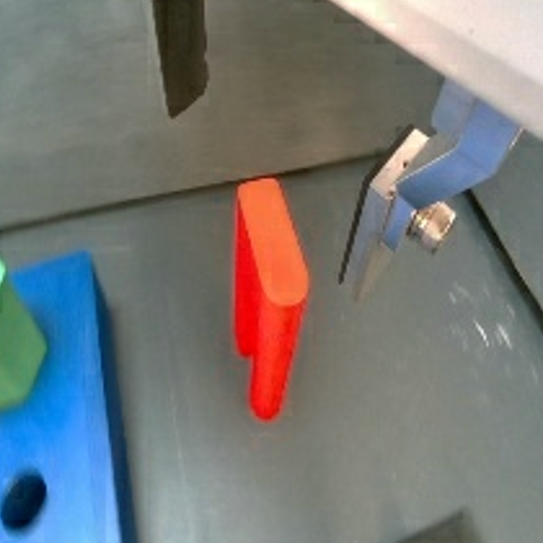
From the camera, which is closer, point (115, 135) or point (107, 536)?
point (107, 536)

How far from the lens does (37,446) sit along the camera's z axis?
17.6 centimetres

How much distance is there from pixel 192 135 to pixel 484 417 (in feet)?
0.792

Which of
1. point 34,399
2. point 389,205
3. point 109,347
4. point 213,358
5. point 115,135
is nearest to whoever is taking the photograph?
point 389,205

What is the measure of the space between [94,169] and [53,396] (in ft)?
0.470

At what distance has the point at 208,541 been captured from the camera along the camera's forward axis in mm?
213

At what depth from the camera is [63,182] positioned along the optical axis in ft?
0.921

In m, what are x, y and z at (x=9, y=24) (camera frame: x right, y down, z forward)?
(-0.177, -0.125, 0.253)

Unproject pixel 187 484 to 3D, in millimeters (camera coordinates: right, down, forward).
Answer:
(-47, 88, 223)

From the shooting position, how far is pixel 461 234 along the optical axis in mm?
321

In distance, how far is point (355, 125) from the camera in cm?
33.0

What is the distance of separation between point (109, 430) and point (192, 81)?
125mm

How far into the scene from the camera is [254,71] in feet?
0.987

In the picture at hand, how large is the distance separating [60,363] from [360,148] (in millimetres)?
252

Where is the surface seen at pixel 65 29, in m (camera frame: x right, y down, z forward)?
(-0.142, -0.125, 0.263)

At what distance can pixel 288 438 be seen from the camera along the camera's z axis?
0.240 m

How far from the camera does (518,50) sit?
0.062 m

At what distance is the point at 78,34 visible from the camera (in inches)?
10.44

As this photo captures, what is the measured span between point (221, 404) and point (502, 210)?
0.234 m

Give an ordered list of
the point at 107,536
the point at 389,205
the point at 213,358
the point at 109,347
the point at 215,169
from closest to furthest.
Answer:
the point at 389,205 < the point at 107,536 < the point at 109,347 < the point at 213,358 < the point at 215,169

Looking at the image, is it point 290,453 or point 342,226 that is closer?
point 290,453

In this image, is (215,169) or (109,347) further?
(215,169)

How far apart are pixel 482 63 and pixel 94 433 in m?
0.182
